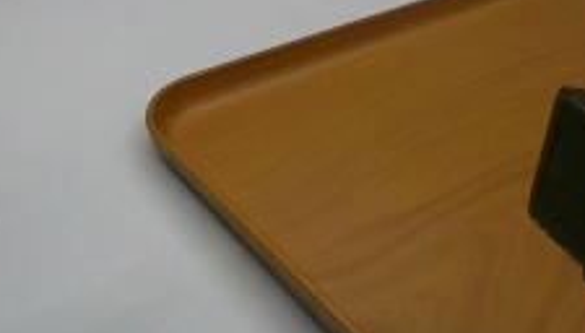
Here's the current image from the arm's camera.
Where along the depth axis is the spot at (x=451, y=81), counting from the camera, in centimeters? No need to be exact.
Roughly 27 cm

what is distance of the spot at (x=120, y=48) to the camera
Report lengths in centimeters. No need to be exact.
Roughly 29 cm

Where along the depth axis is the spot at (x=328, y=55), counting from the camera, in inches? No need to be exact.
Roughly 11 in

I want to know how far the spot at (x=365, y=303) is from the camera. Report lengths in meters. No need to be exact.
Roughly 0.16 m

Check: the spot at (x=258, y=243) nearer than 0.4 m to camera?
Yep

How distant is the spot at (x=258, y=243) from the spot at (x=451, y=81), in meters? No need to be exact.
Roughly 0.14 m

